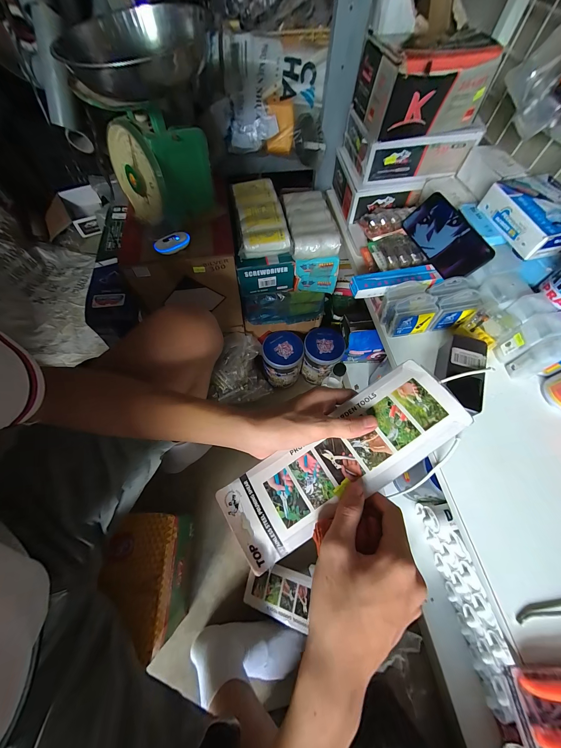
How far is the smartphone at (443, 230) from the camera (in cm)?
46.0
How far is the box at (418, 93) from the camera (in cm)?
45.9
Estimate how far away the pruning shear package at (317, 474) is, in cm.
26.8
